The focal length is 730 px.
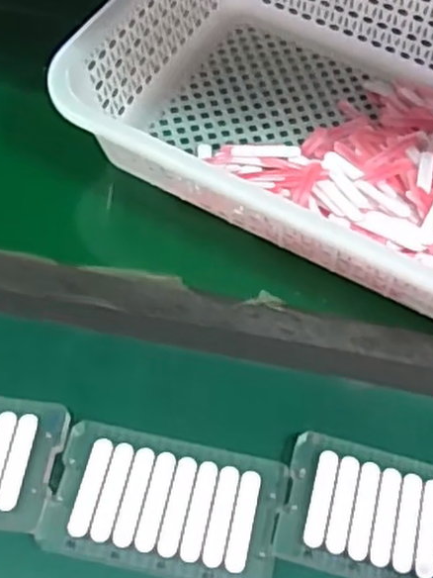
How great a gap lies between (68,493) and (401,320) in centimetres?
22.9

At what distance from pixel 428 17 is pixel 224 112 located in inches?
6.93

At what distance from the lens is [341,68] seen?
590 mm

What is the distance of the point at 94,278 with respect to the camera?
472 millimetres

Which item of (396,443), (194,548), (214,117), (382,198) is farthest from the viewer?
(214,117)

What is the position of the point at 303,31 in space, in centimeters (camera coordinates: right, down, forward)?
(7.4, -22.0, 60.8)

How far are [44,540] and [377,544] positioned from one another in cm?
17.4

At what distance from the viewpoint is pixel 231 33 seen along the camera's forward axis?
0.61 meters

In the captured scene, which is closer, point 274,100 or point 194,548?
point 194,548

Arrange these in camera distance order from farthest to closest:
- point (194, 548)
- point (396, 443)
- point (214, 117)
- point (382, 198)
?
point (214, 117), point (382, 198), point (396, 443), point (194, 548)

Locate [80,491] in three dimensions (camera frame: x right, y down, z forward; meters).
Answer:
(-0.072, 0.108, 0.403)

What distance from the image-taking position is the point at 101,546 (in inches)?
15.37

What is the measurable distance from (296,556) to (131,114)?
33.2 centimetres

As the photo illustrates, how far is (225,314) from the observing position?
46.9 cm

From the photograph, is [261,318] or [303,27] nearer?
[261,318]

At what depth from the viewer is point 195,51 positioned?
592 millimetres

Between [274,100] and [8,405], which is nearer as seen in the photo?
[8,405]

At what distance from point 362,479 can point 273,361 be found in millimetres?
89

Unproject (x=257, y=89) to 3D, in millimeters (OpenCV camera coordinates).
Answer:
(33, -160, 578)

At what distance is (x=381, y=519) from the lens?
0.40 metres

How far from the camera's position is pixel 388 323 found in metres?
0.47

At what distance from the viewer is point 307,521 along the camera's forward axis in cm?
39.8

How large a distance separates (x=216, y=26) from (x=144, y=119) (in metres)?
0.12
